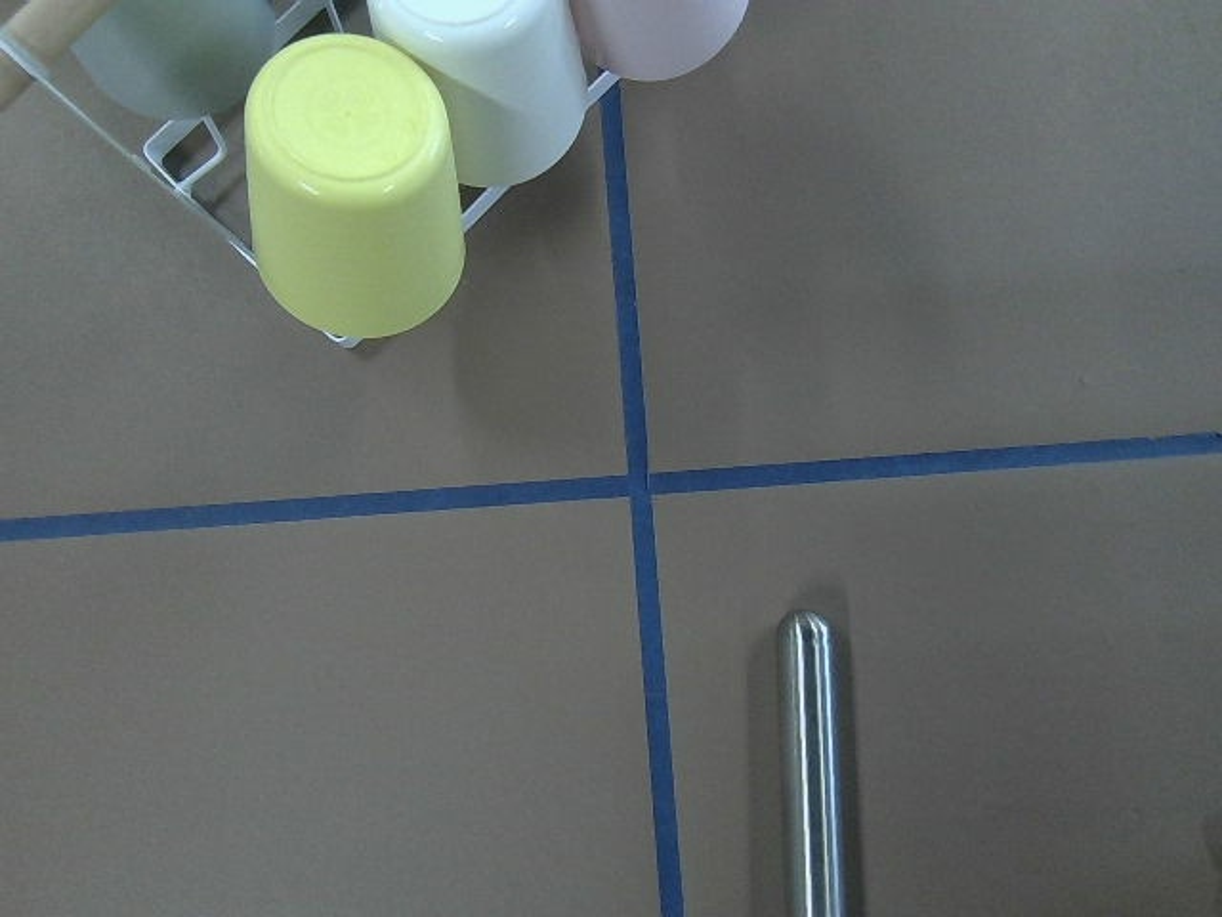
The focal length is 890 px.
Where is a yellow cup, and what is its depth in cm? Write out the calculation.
Location: (350, 153)
Edges: (250, 197), (455, 174)
Apparent size = √((455 − 250)² + (197 − 174)²) = 206 px
Real size ≈ 6.2 cm
Distance from the camera = focal length × real size ÷ apparent size = 890 × 6.2 ÷ 206 = 26.8 cm
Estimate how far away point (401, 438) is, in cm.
40.2
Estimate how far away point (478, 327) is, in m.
0.41
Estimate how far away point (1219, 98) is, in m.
0.42
